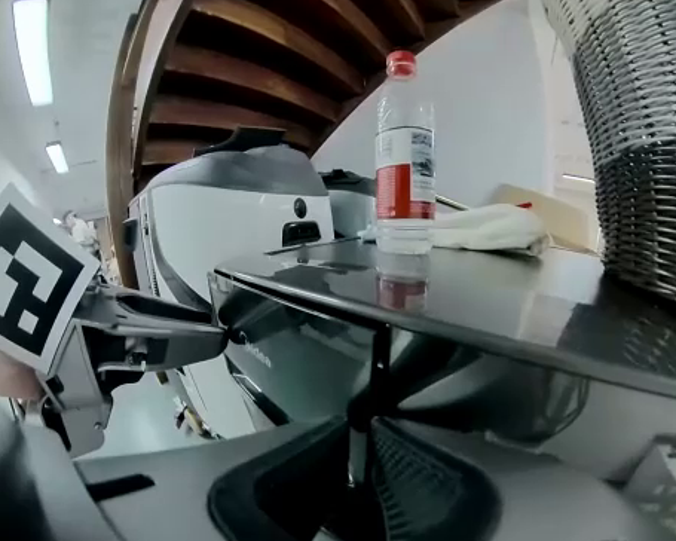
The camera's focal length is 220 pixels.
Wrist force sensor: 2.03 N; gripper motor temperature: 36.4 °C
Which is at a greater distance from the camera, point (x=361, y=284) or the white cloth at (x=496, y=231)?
the white cloth at (x=496, y=231)
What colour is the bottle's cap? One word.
Red
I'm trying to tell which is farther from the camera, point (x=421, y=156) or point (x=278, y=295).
point (x=421, y=156)
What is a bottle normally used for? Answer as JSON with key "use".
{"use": "holding drinks or other liquids"}
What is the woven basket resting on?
The woven basket is resting on the dark, shiny surface.
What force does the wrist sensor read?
The wrist force sensor reads 2.03 N.
